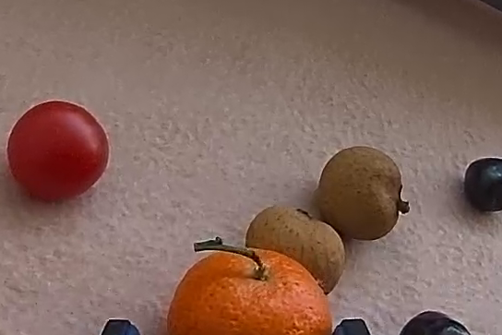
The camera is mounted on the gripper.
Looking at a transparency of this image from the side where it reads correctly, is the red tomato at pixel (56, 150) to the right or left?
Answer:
Left.
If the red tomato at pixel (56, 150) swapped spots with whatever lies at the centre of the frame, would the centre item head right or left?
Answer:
Left.
